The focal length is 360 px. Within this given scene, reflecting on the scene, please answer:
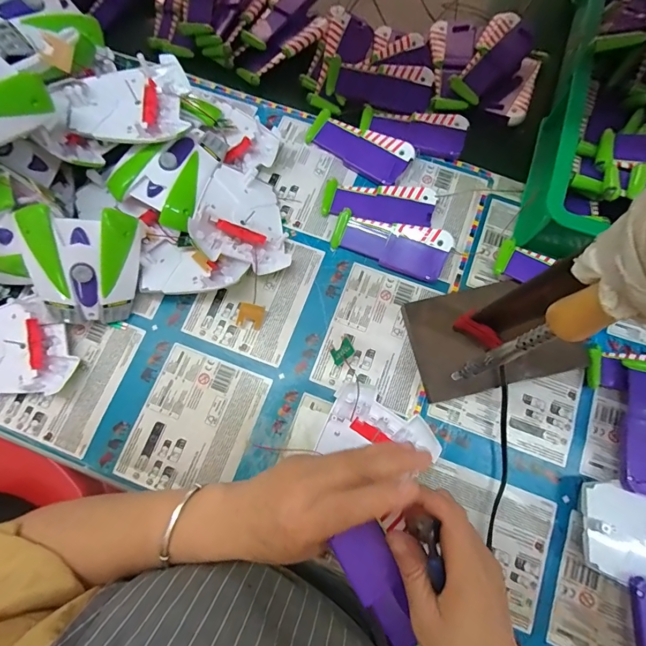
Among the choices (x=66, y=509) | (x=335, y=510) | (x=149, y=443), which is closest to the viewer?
(x=335, y=510)

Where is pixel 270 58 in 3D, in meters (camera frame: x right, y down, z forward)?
(-0.064, -0.322, 0.443)

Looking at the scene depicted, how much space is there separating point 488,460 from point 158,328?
352mm

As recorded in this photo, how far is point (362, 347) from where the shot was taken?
37.0 centimetres

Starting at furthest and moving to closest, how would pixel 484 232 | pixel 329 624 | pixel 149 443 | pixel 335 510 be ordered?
1. pixel 484 232
2. pixel 149 443
3. pixel 329 624
4. pixel 335 510

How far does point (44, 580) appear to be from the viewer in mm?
245

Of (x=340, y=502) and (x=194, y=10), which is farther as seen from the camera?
(x=194, y=10)

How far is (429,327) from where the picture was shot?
362 mm

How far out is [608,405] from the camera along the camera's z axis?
1.146 feet

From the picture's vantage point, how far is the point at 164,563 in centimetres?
26.5

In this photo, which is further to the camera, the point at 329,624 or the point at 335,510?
the point at 329,624

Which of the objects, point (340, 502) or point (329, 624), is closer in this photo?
point (340, 502)

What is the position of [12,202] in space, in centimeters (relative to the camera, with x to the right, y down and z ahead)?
(-26.7, -10.4, 31.3)

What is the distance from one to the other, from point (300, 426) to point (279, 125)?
0.341 meters

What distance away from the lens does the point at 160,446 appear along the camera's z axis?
0.349 metres

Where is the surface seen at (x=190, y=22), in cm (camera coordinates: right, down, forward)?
(-16.0, -36.3, 44.0)

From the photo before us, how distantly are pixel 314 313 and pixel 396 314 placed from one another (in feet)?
0.279

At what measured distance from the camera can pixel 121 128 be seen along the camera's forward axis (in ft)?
1.141

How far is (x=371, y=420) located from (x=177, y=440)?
18.8cm

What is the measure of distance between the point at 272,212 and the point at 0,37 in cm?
31.2

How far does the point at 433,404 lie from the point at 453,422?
0.025m

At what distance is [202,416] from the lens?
35.6cm

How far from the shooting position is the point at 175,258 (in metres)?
0.373
